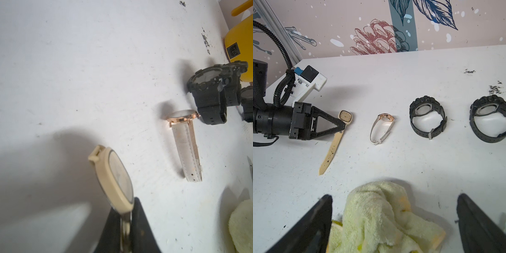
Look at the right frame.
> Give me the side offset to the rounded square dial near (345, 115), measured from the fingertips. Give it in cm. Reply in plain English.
The lateral move that lines the hand up with the rounded square dial near (345, 115) is 12.4 cm to the left.
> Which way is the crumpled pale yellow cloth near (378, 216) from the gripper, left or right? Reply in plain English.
Measured against the claw, the crumpled pale yellow cloth near (378, 216) lies left.
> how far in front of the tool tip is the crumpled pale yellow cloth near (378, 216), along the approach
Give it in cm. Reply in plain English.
To be level with the crumpled pale yellow cloth near (378, 216), the gripper must still advance 3.9 cm.
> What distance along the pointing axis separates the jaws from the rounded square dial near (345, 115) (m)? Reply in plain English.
Depth-wise, along the approach, the rounded square dial near (345, 115) lies in front of the fingers by 0.274 m.
